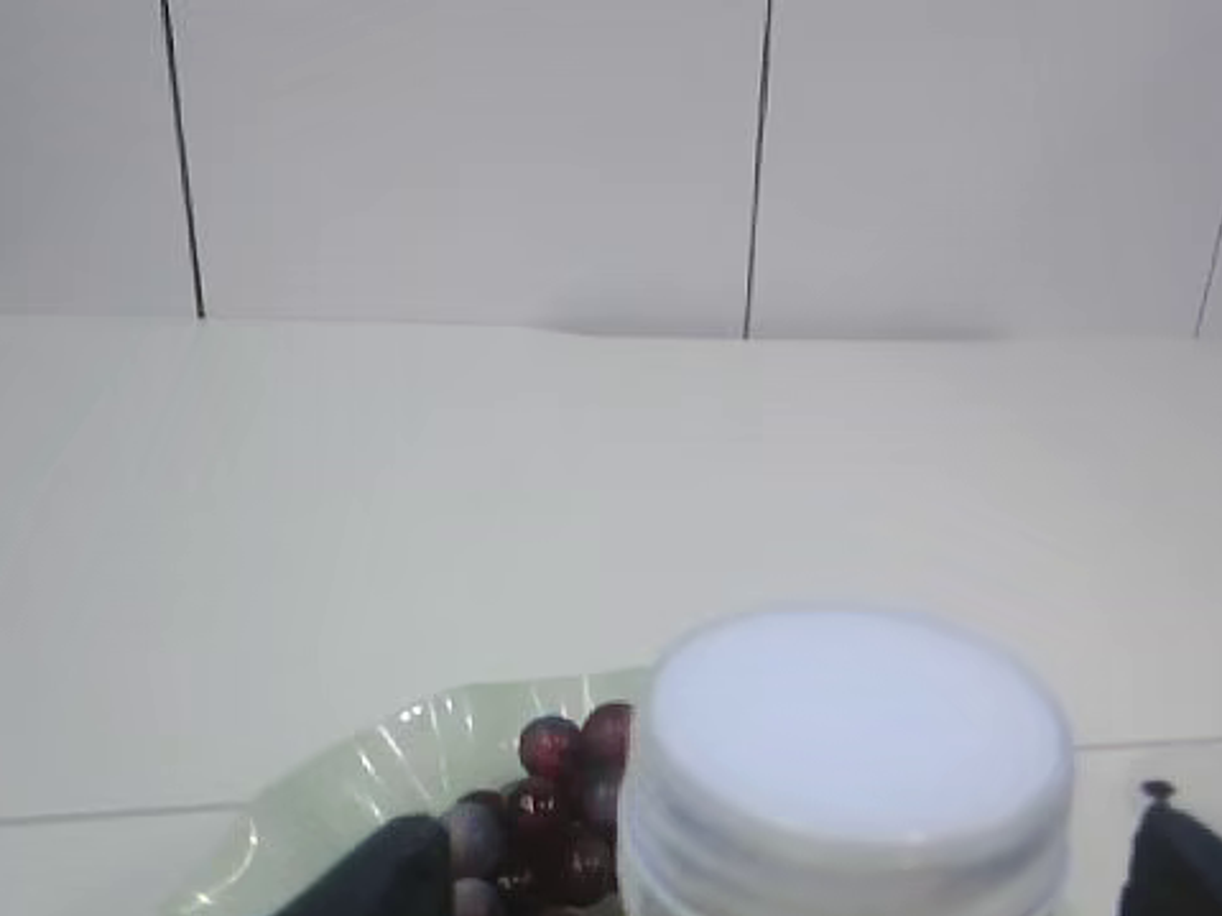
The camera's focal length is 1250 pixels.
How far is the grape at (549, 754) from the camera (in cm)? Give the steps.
Physical span ≈ 1.8 cm
Opposite edges: (549, 715), (549, 779)
Apparent span = 779 − 715 = 64 px
Distance = focal length × physical span ÷ apparent span = 1250 × 1.8 ÷ 64 = 35.2 cm
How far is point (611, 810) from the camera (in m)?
0.326
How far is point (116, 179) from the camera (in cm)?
84.6
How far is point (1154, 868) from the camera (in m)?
0.108
